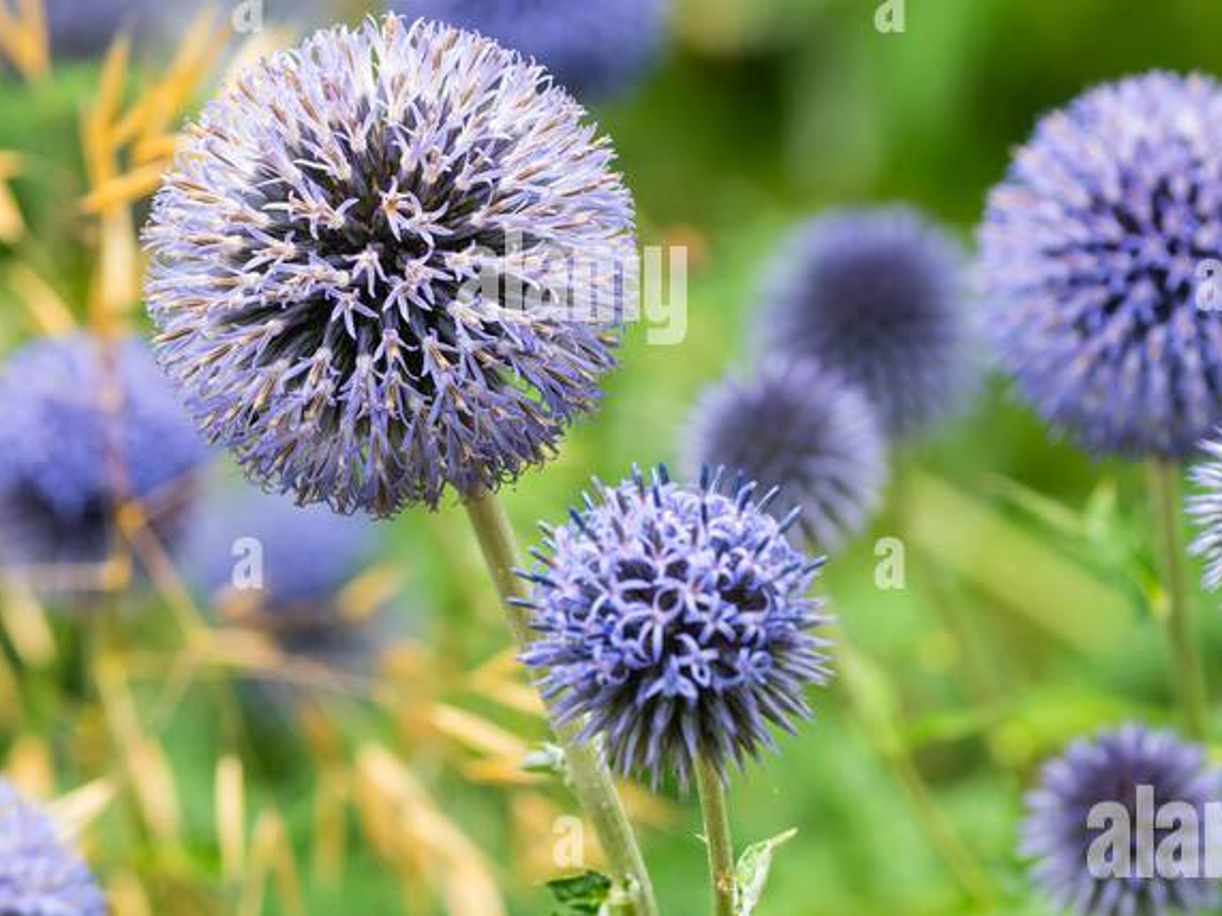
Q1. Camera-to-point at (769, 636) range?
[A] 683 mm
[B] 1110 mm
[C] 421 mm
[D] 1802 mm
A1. C

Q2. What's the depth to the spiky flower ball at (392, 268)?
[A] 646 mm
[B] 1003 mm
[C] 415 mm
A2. C

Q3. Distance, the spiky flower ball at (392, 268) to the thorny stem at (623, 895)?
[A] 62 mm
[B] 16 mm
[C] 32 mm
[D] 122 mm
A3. A

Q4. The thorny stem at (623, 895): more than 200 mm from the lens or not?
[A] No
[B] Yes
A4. B

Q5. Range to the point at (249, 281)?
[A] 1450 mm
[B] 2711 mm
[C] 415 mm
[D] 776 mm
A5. C

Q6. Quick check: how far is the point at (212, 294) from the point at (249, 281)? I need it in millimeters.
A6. 5 mm

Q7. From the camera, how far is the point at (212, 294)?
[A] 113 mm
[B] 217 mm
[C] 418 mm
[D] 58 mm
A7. C

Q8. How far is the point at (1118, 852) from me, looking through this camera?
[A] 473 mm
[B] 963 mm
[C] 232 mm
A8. A

